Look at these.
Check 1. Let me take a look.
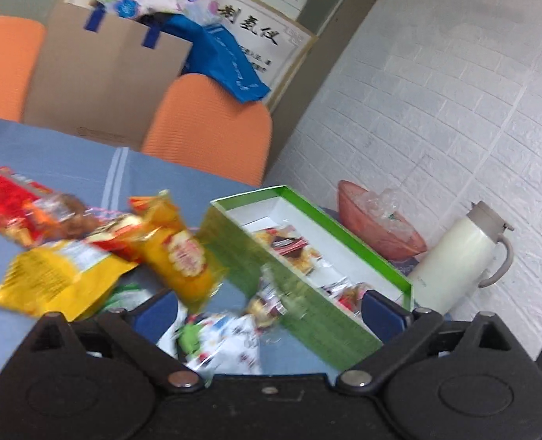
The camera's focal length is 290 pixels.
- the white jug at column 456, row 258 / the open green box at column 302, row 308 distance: 39.0 centimeters
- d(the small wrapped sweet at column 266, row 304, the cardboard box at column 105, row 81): 71.4 centimeters
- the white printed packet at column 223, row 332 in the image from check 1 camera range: 21.6 centimeters
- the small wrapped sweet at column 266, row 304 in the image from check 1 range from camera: 27.0 centimeters
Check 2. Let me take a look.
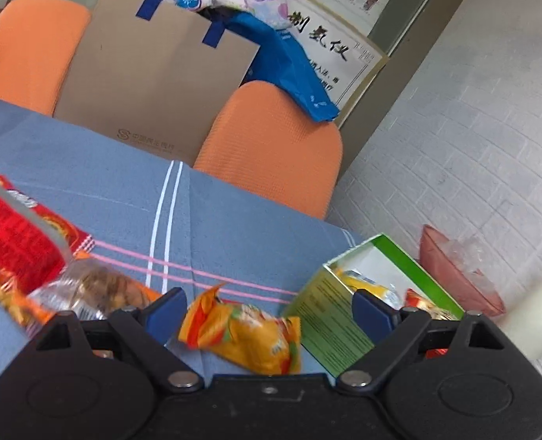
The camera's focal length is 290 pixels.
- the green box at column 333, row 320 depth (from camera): 21.0 centimeters
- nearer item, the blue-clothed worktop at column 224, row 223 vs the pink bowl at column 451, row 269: the blue-clothed worktop
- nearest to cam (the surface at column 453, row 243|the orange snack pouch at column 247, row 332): the orange snack pouch at column 247, row 332
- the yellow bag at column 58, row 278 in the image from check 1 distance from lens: 14.7 centimeters
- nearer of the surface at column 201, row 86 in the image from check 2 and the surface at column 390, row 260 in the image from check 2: the surface at column 390, row 260 in the image from check 2
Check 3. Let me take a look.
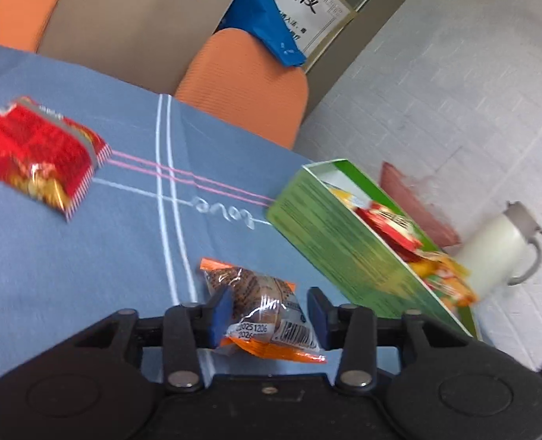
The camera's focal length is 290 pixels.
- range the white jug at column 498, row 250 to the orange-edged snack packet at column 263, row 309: 56.1 centimeters
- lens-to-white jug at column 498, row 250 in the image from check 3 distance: 45.7 centimeters
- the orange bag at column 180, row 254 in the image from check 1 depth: 23.4 centimeters
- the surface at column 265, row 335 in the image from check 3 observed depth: 13.6 centimeters
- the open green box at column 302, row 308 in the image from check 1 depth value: 29.0 centimeters
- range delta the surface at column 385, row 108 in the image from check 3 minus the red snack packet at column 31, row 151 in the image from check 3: 75.0 centimeters
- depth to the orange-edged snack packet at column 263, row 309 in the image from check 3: 14.1 centimeters
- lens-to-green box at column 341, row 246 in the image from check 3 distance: 26.7 centimeters
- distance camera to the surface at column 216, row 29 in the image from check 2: 57.2 centimeters
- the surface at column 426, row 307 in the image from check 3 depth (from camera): 24.1 centimeters
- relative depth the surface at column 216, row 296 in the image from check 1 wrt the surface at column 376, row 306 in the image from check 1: 17.5 centimeters
